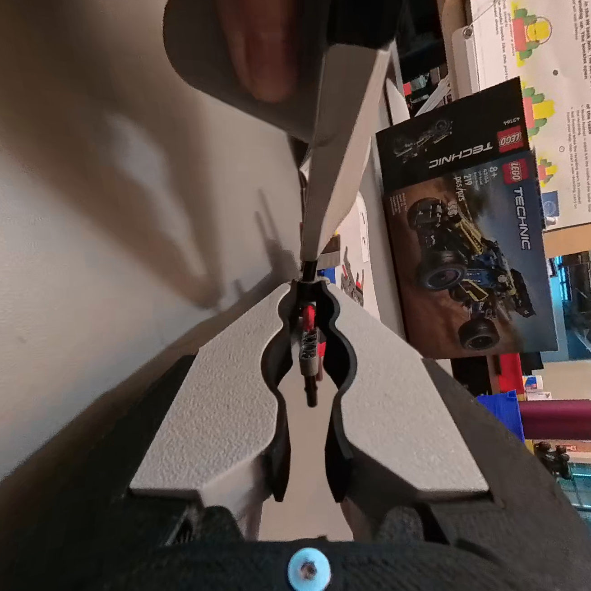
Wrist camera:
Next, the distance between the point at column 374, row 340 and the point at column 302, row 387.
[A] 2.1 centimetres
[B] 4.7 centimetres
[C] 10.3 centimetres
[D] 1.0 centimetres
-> C
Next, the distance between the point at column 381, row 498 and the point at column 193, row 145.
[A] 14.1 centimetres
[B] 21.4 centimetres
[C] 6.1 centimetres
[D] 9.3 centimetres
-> A
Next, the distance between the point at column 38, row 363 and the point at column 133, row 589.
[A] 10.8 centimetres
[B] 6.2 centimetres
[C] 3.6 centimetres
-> B
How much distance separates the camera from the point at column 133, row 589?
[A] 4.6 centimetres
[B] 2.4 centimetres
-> A
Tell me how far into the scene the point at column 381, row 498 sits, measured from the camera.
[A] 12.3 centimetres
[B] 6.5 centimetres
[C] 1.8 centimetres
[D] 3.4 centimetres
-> B
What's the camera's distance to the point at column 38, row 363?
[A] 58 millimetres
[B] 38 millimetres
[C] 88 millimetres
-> C
